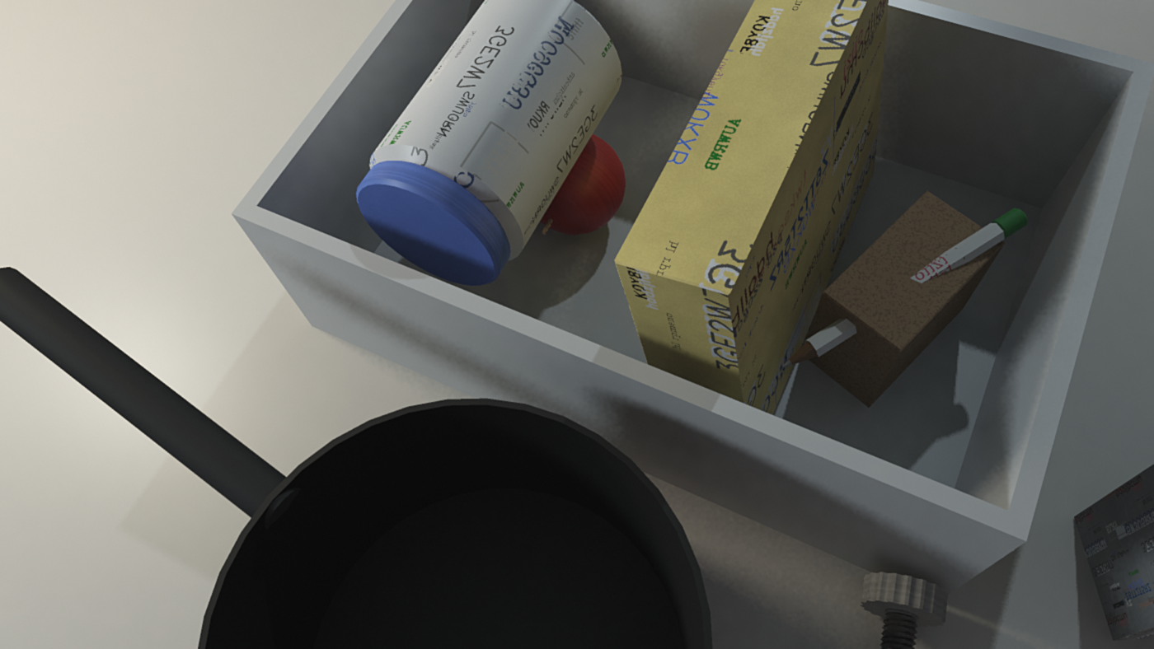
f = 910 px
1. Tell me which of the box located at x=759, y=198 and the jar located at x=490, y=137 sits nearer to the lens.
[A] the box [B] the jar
A
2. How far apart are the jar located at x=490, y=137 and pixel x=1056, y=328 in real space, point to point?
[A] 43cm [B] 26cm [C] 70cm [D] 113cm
B
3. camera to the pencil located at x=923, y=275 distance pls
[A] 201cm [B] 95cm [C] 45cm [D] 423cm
C
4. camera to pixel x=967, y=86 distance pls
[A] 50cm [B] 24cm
A
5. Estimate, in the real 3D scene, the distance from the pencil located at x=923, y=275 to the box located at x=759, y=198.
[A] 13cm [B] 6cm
A
